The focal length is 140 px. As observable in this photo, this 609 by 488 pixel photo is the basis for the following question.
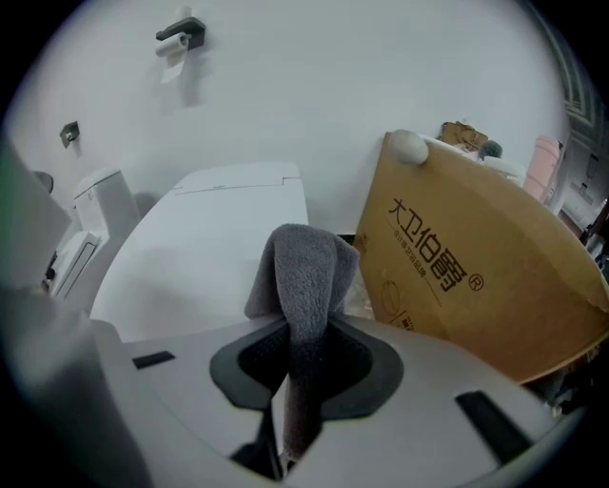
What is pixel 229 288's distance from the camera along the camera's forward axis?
0.489ft

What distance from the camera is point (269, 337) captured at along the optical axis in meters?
0.07

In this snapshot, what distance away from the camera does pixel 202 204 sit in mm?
269

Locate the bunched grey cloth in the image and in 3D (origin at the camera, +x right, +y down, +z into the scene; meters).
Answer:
[306, 268], at (0.000, 0.017, 0.095)

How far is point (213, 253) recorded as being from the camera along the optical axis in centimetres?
18.4

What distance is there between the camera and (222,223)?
0.750ft

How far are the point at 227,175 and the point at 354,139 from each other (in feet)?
1.63

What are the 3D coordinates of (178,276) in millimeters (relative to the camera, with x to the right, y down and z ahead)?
(-171, 46, 151)

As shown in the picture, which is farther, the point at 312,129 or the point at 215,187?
the point at 312,129

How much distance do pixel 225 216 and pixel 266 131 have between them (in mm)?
446

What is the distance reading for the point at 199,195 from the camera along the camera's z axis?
294 millimetres

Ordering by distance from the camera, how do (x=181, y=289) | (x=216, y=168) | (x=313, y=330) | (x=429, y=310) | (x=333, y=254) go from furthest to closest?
(x=216, y=168), (x=429, y=310), (x=181, y=289), (x=333, y=254), (x=313, y=330)

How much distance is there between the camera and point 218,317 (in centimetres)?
12.5

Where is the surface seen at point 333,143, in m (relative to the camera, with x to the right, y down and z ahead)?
(0.105, -0.400, 0.513)

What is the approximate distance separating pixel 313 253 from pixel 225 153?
0.66m

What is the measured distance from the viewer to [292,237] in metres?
0.10

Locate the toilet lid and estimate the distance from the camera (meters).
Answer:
(200,252), 0.183 meters

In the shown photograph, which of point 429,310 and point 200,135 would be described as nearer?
point 429,310

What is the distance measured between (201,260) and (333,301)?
182 millimetres
